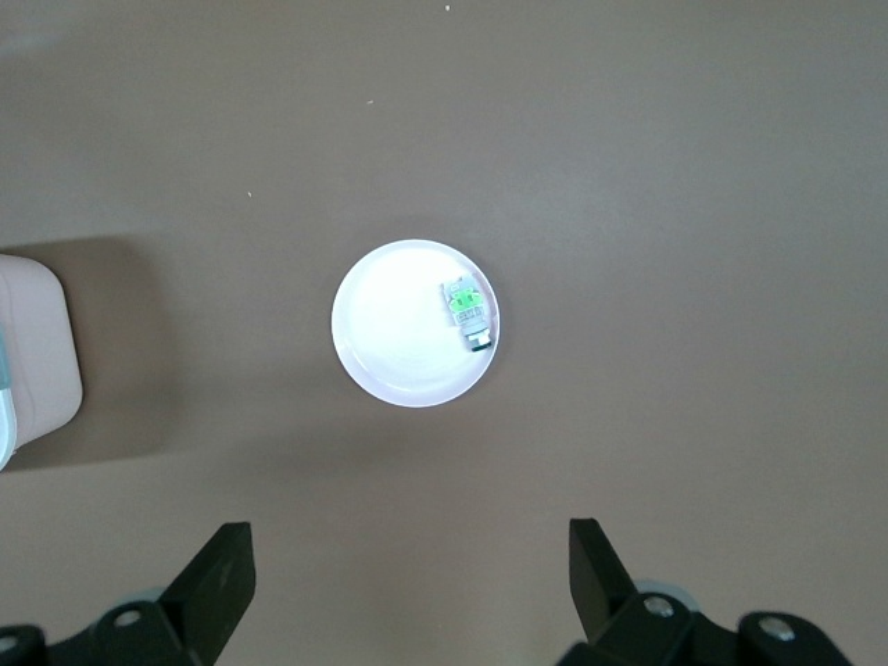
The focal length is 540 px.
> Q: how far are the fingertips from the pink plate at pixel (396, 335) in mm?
about 444 mm
